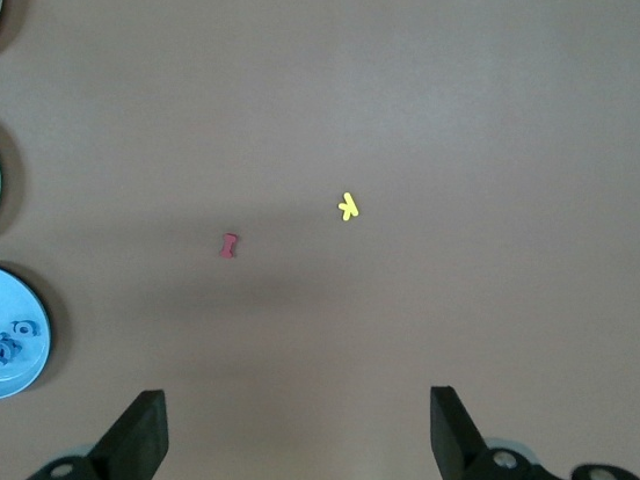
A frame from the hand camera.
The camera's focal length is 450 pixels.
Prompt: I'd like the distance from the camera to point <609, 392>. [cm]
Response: 63.3

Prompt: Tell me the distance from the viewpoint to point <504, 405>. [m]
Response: 0.642

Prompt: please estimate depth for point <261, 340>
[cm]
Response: 63.6

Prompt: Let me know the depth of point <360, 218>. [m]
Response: 0.599

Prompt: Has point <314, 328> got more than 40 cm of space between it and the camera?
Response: Yes.

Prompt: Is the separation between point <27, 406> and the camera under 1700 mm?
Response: Yes.

